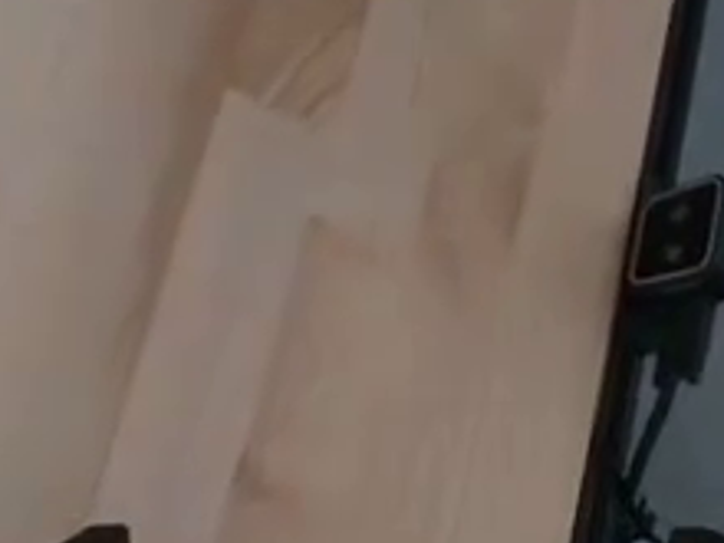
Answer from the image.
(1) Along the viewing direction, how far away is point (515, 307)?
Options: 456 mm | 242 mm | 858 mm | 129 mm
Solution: 456 mm
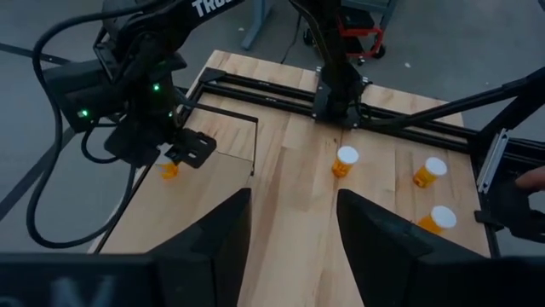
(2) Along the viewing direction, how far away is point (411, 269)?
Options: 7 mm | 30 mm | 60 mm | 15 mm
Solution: 60 mm
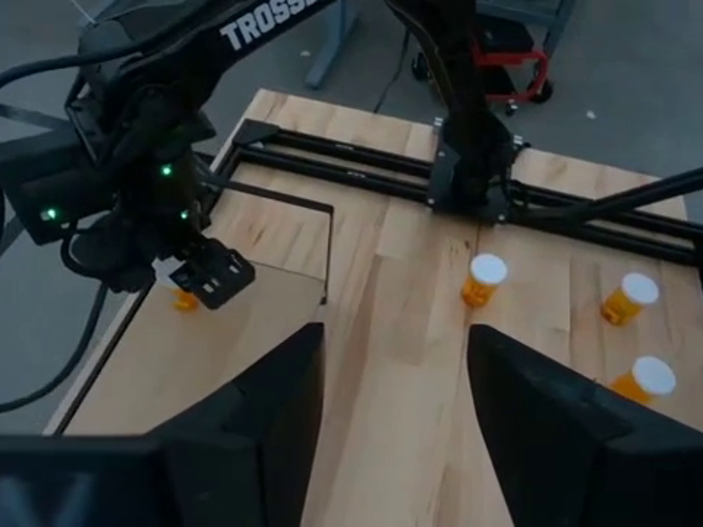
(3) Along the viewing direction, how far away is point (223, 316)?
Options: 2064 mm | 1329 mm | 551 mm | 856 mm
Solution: 551 mm
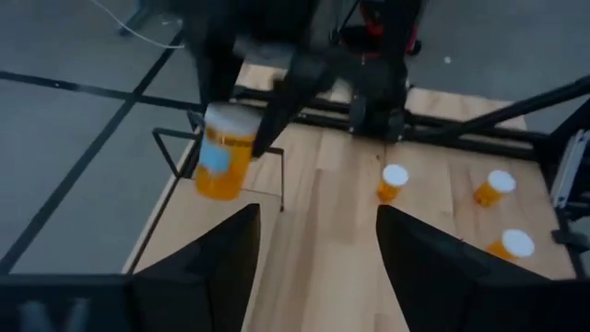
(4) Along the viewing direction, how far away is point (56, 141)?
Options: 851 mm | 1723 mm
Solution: 1723 mm
